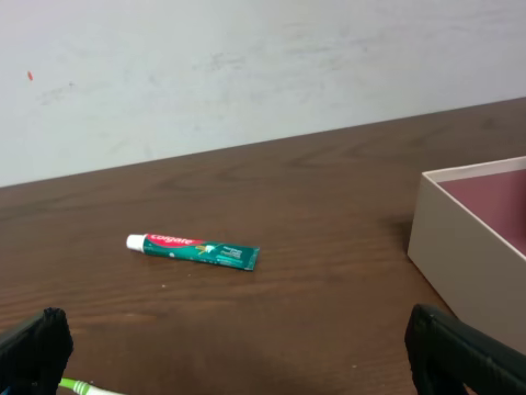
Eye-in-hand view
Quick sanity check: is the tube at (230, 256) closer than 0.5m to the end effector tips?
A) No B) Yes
B
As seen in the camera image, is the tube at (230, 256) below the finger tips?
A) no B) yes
A
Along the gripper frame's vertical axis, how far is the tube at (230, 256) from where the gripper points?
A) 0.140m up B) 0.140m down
B
